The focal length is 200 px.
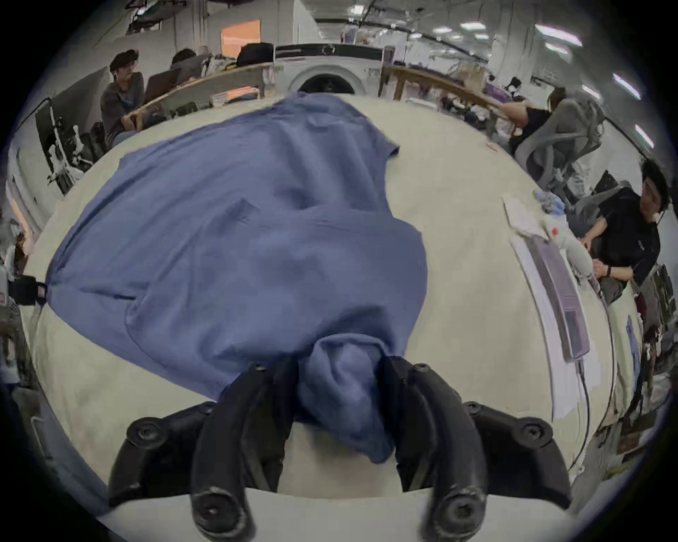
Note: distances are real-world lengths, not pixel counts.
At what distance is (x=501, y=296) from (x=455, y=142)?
0.405 metres

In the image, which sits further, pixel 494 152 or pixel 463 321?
pixel 494 152

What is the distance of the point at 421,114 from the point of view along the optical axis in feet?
1.661

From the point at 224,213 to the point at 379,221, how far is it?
12.4 centimetres

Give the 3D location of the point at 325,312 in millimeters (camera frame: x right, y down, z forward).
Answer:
(-7, 22, 106)

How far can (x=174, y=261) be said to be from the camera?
12.1 cm

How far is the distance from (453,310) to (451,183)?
0.187 metres

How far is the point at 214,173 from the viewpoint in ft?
0.645

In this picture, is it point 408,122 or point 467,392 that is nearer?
point 467,392

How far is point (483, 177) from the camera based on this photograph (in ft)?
0.844

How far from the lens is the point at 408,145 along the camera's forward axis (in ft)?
0.924

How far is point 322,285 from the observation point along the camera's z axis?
4.46 inches

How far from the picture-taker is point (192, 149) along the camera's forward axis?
243 mm

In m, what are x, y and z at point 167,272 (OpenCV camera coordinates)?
(-0.130, 0.001, 0.116)

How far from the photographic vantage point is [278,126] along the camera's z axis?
10.22 inches

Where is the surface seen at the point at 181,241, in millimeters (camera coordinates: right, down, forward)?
(-127, -24, 129)

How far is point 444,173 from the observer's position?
0.237m

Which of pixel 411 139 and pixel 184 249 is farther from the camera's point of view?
pixel 411 139

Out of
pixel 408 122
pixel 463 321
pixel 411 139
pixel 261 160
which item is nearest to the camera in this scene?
pixel 463 321

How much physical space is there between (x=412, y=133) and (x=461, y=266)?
34.2cm

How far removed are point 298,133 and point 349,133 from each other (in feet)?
0.237

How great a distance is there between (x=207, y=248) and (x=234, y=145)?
0.707 feet

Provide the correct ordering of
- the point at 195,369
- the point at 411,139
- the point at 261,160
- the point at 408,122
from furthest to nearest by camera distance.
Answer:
the point at 408,122
the point at 411,139
the point at 261,160
the point at 195,369
